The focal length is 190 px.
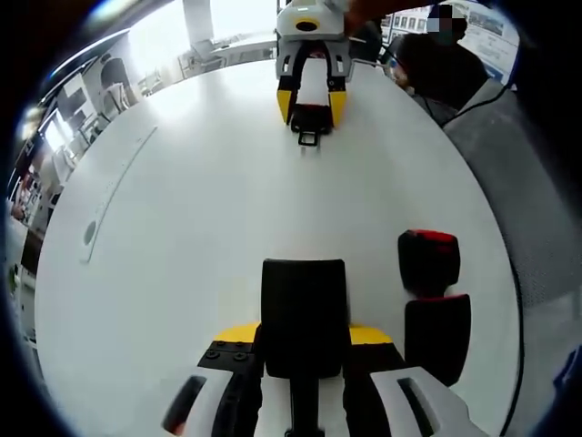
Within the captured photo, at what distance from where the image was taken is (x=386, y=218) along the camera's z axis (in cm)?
16.2

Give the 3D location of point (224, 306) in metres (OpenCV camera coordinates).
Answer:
(-0.057, 0.055, 0.129)

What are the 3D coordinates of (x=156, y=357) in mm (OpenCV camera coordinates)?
(-122, 106, 104)

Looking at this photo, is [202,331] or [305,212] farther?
[305,212]

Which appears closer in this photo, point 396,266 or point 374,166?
point 396,266

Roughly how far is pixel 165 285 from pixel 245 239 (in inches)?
3.36

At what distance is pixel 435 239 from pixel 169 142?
36.3 cm

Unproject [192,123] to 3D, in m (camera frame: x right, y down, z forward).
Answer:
(-0.185, -0.187, 0.253)

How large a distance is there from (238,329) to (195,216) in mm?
121

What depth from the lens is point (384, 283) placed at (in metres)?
0.135

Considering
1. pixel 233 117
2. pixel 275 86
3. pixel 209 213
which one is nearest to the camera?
pixel 209 213

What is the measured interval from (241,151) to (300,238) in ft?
0.436

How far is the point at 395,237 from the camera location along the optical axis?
15.4cm

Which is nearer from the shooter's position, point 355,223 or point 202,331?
point 202,331

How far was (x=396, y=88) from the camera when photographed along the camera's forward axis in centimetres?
34.1

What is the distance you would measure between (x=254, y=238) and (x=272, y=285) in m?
0.059

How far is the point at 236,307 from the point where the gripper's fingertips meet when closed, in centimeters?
5.2

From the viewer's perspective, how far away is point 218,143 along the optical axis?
21.7cm

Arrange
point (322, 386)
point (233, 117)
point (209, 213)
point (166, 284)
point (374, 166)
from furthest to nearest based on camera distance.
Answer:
point (233, 117), point (374, 166), point (209, 213), point (166, 284), point (322, 386)

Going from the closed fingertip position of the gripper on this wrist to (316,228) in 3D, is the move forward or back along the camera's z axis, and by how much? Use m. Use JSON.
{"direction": "forward", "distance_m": 0.042}

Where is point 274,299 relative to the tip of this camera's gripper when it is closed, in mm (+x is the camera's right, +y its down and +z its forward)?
(-18, -21, -14)

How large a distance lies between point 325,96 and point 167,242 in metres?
0.332

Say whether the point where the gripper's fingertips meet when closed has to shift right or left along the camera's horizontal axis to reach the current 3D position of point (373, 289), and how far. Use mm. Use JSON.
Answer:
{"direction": "right", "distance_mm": 52}

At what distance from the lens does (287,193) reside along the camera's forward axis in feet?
0.573

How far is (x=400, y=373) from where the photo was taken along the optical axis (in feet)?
0.166

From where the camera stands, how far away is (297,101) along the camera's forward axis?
0.878ft

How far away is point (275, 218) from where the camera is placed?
6.38 inches
